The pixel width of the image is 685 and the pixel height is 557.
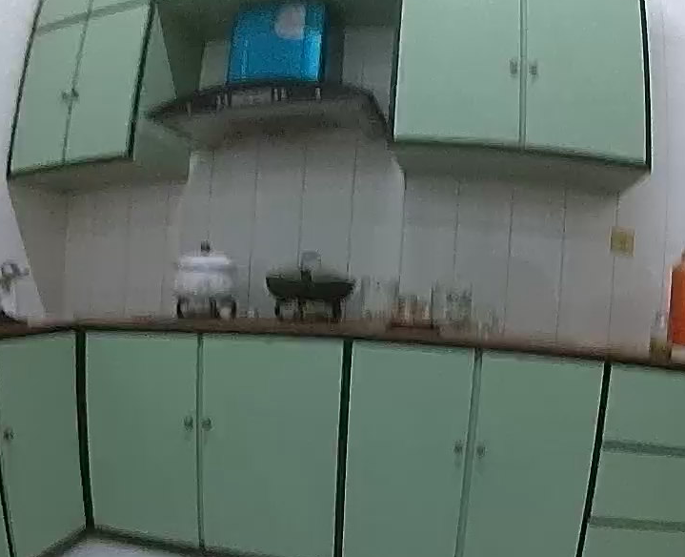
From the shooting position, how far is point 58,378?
1.74 meters

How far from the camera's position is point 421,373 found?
1.59 meters

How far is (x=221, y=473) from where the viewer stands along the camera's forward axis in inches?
67.86

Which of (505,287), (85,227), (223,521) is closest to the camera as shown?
(223,521)

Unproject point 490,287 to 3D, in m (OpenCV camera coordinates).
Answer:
(0.530, 0.023, 2.078)

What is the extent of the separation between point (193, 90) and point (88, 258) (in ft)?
2.83

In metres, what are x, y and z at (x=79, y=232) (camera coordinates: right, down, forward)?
(-1.188, -0.266, 2.487)

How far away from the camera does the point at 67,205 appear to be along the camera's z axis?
8.166 ft

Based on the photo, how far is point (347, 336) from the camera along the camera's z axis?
64.85 inches

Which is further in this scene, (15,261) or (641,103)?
(15,261)

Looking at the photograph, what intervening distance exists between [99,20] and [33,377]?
1376 mm

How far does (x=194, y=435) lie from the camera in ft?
5.73

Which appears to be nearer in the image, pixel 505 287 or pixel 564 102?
pixel 564 102

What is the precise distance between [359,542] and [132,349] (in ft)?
3.10

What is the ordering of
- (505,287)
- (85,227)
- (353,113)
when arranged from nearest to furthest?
1. (353,113)
2. (505,287)
3. (85,227)

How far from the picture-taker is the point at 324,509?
164.4 centimetres

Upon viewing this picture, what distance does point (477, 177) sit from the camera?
2052mm

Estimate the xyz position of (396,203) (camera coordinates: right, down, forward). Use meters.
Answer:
(0.196, -0.283, 2.172)

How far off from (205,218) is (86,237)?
2.006 ft

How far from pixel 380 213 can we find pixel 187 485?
3.880ft

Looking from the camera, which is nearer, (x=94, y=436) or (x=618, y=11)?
(x=618, y=11)

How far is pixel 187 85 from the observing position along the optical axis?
227.0 centimetres

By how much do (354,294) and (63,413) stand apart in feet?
3.46
